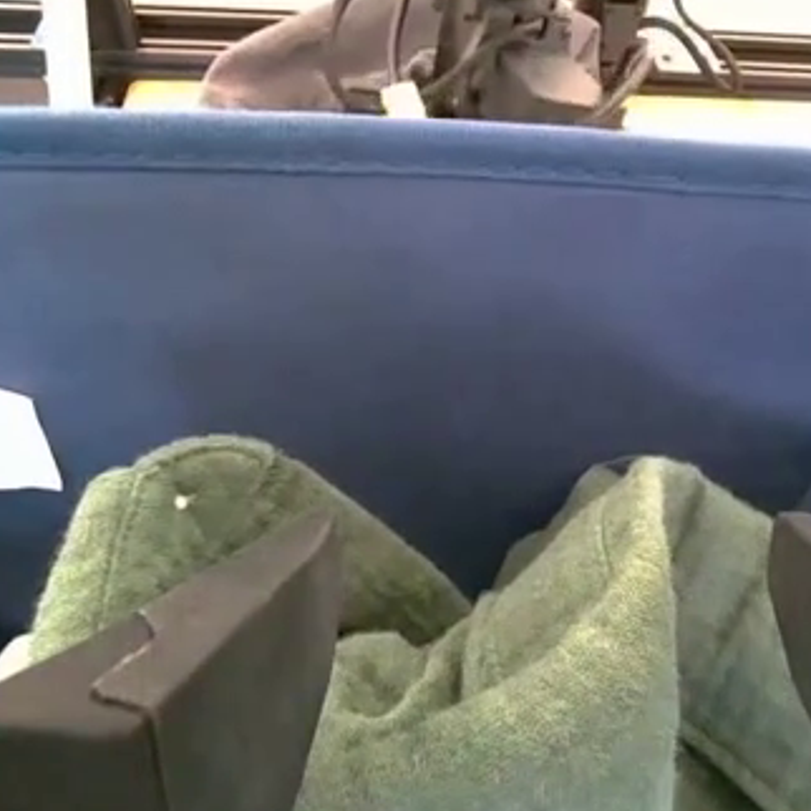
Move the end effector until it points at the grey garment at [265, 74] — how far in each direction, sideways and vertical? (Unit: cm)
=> left 12.1 cm and up 7.0 cm
